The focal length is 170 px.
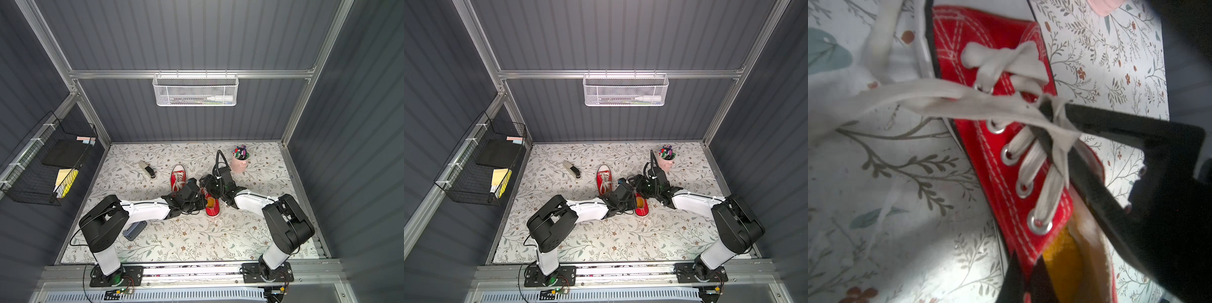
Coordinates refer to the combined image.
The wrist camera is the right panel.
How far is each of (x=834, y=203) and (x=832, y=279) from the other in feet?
0.112

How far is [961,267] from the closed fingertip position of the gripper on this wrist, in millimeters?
53

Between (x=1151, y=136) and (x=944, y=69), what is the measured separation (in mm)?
105

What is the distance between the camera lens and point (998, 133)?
0.084m

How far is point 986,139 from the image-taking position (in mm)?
84

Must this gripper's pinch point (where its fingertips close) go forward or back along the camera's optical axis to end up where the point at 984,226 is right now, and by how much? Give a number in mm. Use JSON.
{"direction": "forward", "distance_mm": 34}

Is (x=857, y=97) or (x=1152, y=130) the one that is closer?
(x=1152, y=130)

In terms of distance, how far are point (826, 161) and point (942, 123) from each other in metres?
0.056

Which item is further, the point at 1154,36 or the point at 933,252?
the point at 1154,36

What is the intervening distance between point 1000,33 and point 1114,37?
0.242m

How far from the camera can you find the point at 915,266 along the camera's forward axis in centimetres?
10.6

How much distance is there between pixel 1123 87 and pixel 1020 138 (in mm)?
263

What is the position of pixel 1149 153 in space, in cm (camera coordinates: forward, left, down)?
(7.7, -6.8, 0.1)

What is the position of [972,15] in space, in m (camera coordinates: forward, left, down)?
(0.097, 0.021, -0.071)

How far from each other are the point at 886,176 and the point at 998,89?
7.7cm

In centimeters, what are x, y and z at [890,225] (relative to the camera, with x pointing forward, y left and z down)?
(10.1, 6.6, 3.8)

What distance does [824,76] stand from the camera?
0.298ft

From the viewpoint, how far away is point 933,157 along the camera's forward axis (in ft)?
0.372

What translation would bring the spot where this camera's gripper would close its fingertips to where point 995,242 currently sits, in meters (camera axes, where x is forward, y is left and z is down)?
(0.038, 0.019, 0.015)

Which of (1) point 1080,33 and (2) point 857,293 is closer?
(2) point 857,293

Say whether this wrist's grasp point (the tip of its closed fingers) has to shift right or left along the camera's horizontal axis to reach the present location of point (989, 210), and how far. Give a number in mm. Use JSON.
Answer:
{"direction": "left", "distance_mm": 23}

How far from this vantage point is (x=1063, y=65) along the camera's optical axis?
0.599ft

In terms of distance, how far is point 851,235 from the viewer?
3.66 inches

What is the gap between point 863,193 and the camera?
0.096 metres

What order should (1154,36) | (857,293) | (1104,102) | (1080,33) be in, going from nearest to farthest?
(857,293)
(1080,33)
(1104,102)
(1154,36)

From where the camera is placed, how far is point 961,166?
122 mm

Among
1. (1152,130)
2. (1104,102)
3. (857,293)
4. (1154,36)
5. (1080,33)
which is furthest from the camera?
(1154,36)
